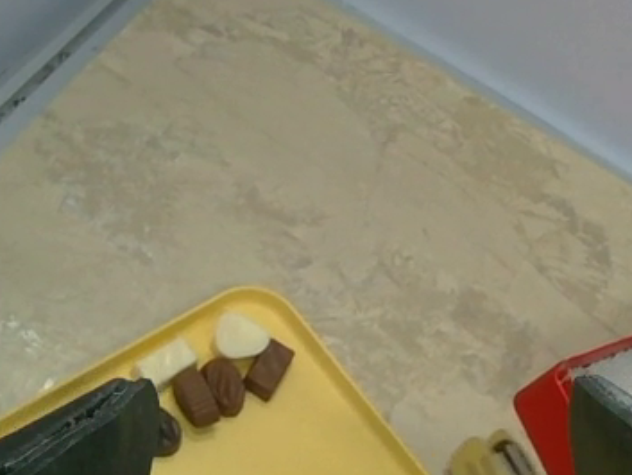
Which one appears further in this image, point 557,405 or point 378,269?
point 378,269

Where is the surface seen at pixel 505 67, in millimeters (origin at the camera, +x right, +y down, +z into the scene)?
(182, -162, 723)

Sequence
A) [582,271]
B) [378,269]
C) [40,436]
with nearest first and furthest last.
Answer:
1. [40,436]
2. [378,269]
3. [582,271]

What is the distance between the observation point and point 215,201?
554 mm

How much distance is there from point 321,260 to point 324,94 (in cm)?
16.5

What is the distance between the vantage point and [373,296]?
1.813ft

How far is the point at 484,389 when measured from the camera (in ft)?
1.766

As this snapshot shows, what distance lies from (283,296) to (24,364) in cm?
16.6

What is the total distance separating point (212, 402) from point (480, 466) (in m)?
0.186

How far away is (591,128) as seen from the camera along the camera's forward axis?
0.728 m

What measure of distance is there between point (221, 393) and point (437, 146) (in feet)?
1.015

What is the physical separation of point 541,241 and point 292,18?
0.291 metres

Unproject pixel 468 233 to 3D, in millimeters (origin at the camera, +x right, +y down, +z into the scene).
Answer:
(125, -3, 616)

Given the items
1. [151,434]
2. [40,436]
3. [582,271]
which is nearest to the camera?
[40,436]

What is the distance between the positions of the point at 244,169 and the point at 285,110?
0.249 feet

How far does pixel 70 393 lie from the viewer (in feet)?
1.467

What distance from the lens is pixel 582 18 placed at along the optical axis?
26.02 inches

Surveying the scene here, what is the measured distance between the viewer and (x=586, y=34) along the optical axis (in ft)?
2.197

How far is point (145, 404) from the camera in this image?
14.5 cm

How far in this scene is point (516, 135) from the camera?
0.705 metres

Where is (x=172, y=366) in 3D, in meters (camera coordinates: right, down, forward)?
(-0.082, 0.076, 0.460)

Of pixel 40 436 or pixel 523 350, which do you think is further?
pixel 523 350

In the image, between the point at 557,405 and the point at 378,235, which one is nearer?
the point at 557,405
